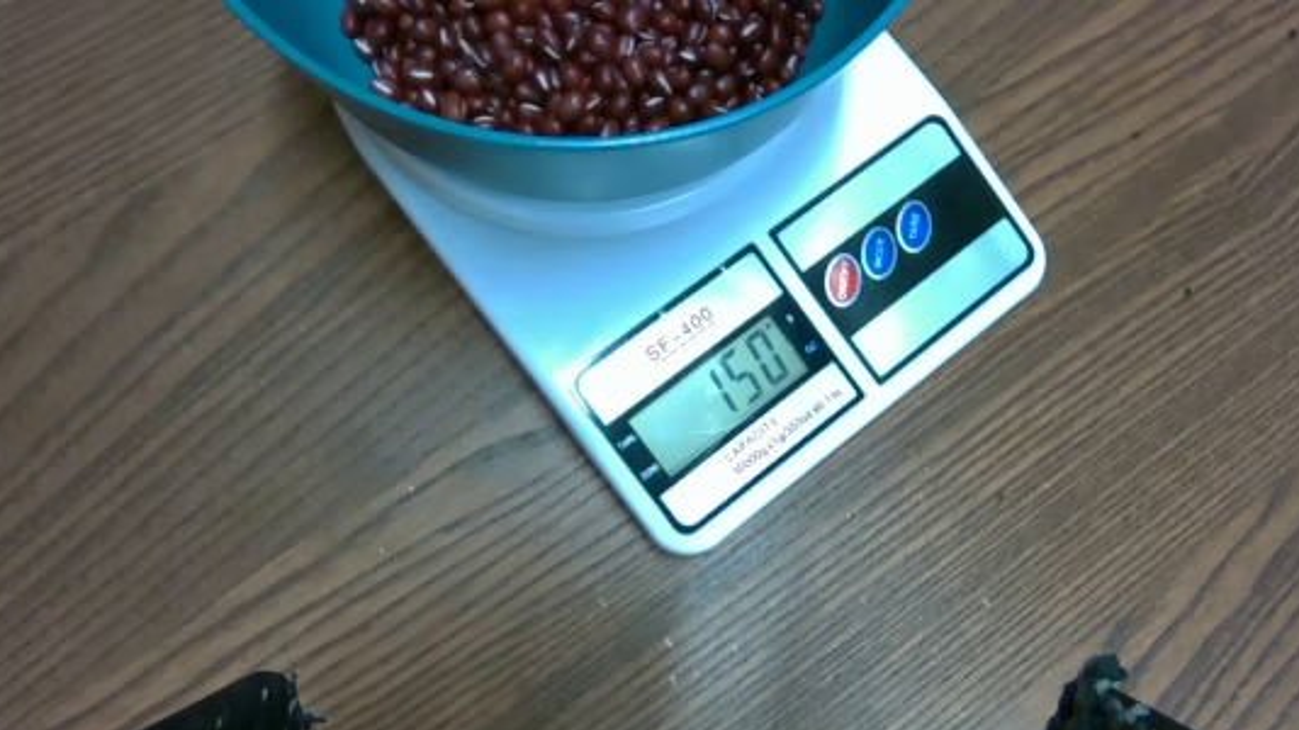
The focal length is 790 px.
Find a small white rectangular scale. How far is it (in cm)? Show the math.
Pixel: (718, 329)
Opposite edges: (508, 345), (900, 49)
Span in pixels = √((900 - 508)² + (345 - 49)²) = 491 px
Actual span ≈ 15.1 cm
Depth = focal length × actual span / span in pixels = 790 × 15.1 / 491 = 24.3 cm
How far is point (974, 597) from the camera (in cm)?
24.2
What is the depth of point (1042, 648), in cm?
24.2
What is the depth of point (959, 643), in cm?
23.9
